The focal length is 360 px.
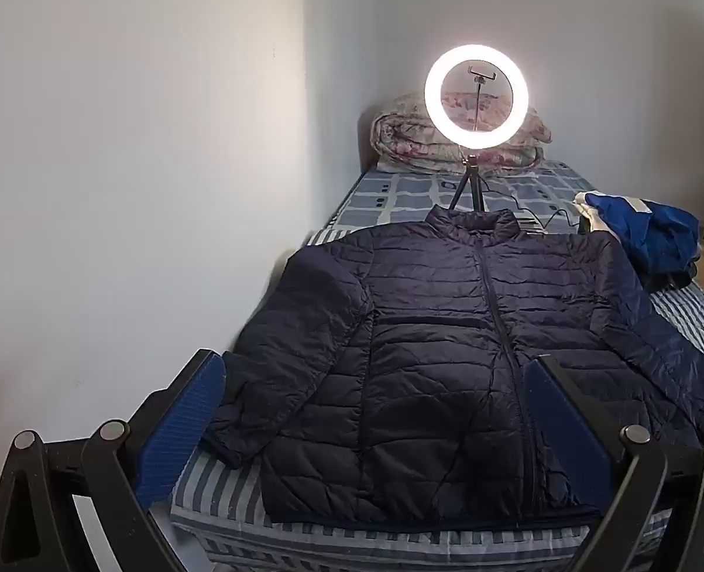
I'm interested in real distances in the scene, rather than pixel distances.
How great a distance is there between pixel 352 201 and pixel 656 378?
37.96 inches

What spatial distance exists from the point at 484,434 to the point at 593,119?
1.899 meters

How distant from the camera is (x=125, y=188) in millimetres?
300

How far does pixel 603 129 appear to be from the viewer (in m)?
1.458

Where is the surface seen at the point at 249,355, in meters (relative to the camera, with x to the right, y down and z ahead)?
(-0.145, 0.099, 0.486)

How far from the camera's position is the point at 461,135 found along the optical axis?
0.769m

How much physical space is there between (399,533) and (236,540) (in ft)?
0.568

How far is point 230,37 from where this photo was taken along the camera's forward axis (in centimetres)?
41.8

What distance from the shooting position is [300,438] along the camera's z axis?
0.385 m

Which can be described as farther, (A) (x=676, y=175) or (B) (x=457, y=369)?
(A) (x=676, y=175)

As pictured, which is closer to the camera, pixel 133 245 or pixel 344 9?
pixel 133 245

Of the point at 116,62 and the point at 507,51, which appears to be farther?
the point at 507,51

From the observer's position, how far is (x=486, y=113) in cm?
118.1

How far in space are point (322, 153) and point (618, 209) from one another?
2.513 feet

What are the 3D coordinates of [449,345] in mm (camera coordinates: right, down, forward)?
(129, 81, 465)

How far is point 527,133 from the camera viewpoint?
3.856 feet

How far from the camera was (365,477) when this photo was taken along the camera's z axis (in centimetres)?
34.0
